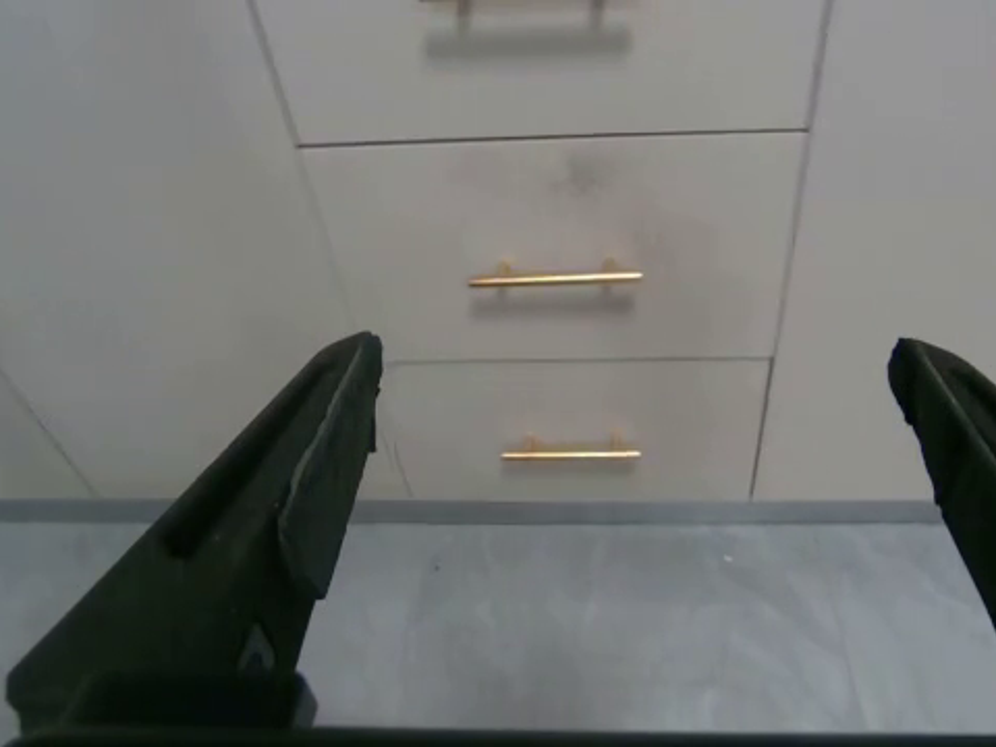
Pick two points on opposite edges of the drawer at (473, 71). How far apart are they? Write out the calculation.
True size: about 40.7 cm
Edge pixels: (279, 71), (812, 71)
Size in pixels = 812 - 279 = 533 px
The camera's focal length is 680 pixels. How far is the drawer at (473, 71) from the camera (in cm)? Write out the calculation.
Distance from the camera = focal length * true size / size in pixels = 680 * 40.7 / 533 = 51.9 cm
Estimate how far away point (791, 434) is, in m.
0.77
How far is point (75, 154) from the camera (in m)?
0.56
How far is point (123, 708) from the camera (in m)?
0.06
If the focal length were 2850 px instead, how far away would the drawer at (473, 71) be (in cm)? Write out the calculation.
Distance from the camera = focal length * true size / size in pixels = 2850 * 40.7 / 533 = 217.6 cm
